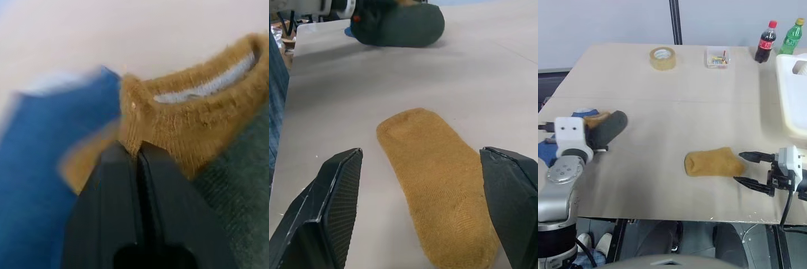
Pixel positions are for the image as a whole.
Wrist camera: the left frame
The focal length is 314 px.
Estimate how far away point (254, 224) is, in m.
0.09
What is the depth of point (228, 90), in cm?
11.9
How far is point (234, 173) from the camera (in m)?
0.10
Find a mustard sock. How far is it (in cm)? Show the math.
Location: (204, 123)
Edges: (159, 78), (192, 178)
Size in the image = √((192 − 159)² + (178 − 78)²) = 105 px
Actual size ≈ 3.8 cm
Distance from the camera = focal length × actual size / size in the image = 314 × 3.8 / 105 = 11.4 cm
